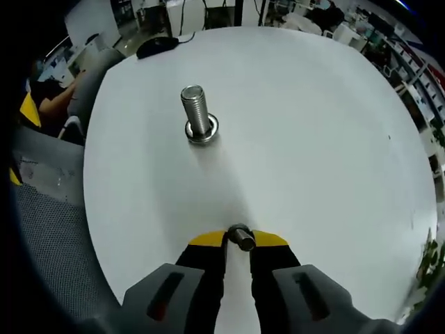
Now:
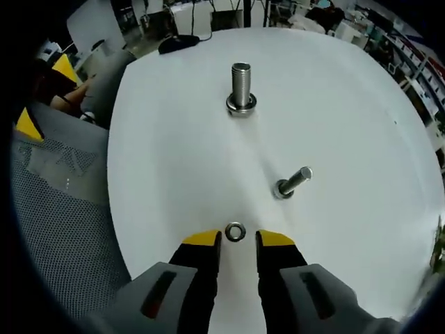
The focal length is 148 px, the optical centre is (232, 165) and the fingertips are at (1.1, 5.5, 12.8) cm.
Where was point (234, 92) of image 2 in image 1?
[190, 120]
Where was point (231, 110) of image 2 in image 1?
[191, 139]
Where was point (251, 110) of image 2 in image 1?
[213, 137]
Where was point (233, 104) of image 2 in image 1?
[192, 131]
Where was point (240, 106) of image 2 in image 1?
[199, 133]
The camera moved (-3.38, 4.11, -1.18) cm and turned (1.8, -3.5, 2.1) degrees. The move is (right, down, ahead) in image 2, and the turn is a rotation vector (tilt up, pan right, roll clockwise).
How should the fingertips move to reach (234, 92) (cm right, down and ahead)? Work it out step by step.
Same point in image 1: (190, 120)
Lens distortion: small
Without the rotation = (190, 120) rotated by (-1.8, 3.5, -2.1) degrees = (198, 127)
Shift in x = 198 - 234 = -36 px
Pixels from centre = 198 - 232 = -34 px
Depth = (focal length · move right - pixels from centre · move ahead) / shift = (148 · (-3.38) - (-34) · (-1.18)) / (-36) = (-500.24 - 40.12) / (-36) = -540.36 / (-36) = 15.0 cm
Right of the camera ≈ 0.2 cm
Down from the camera ≈ -8.1 cm
From the fingertips = (right, down, depth) - fingertips = (0.2, -8.1, 15.0) - (1.1, 5.5, 12.8) = (-0.9, -13.6, 2.2) cm
If I closed now, would that point be between the fingertips? no
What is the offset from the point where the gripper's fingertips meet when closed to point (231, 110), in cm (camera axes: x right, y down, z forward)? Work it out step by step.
Same point in image 1: (191, 139)
Lens distortion: small
Without the rotation = (191, 139) rotated by (-1.8, 3.5, -2.1) degrees = (200, 145)
Shift in y = 145 - 110 = 35 px
Pixels from centre = 145 - 165 = -20 px
Depth = (focal length · move down - pixels from centre · move ahead) / shift = (148 · 4.11 - (-20) · (-1.18)) / 35 = (608.28 - 23.6) / 35 = 584.68 / 35 = 16.7 cm
Right of the camera ≈ -0.1 cm
Down from the camera ≈ -6.5 cm
From the fingertips = (right, down, depth) - fingertips = (-0.1, -6.5, 16.7) - (1.1, 5.5, 12.8) = (-1.2, -12.0, 3.9) cm
If I closed now, would that point be between the fingertips? no
